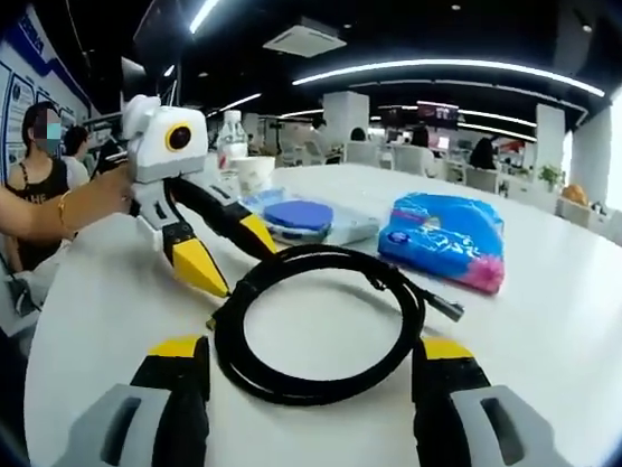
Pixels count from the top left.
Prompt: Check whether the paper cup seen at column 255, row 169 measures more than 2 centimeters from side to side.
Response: Yes.

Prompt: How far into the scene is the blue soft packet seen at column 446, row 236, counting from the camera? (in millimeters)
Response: Roughly 202 millimeters.

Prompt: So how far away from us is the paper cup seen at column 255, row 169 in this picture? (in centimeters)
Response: Roughly 38 centimeters.

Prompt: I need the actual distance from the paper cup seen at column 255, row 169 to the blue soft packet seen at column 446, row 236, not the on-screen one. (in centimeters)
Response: Roughly 30 centimeters.

